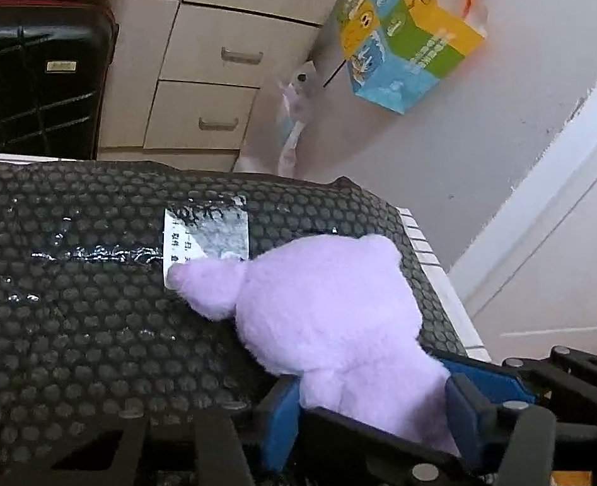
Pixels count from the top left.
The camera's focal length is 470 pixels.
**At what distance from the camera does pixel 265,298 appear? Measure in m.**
0.156 meters

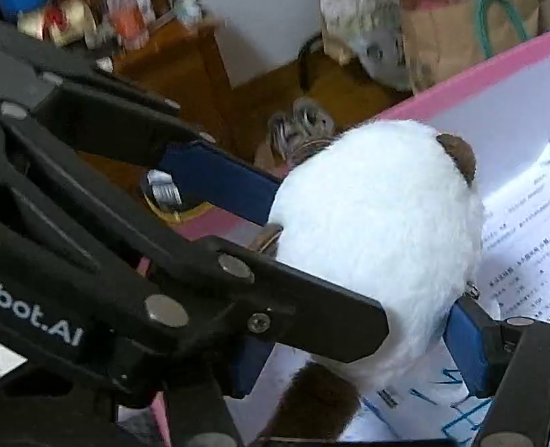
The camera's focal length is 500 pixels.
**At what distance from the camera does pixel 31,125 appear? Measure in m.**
0.109 meters

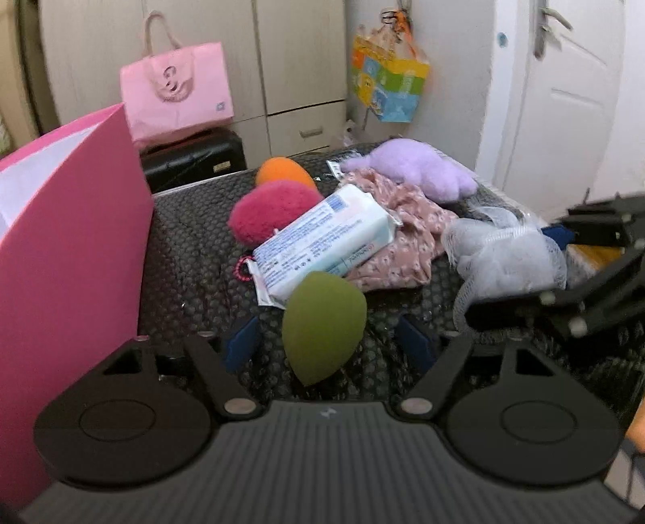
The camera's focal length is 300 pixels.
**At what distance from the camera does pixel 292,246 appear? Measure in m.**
0.173 meters

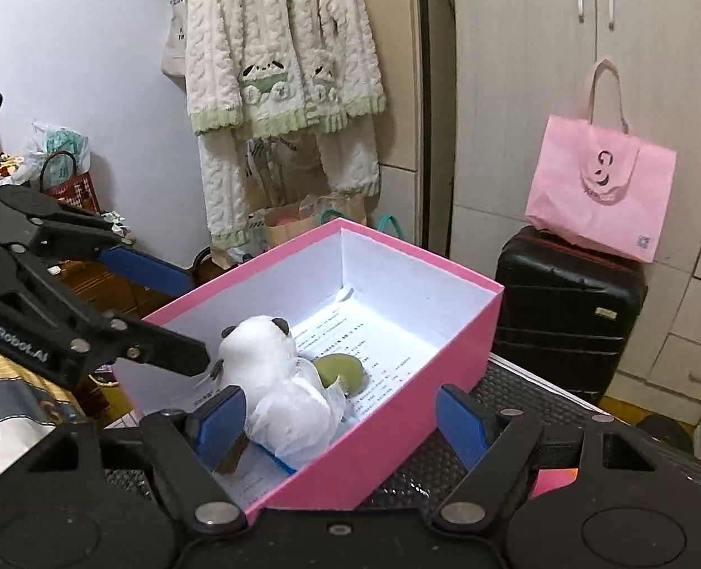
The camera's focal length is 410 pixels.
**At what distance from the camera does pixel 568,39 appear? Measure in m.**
0.734 meters

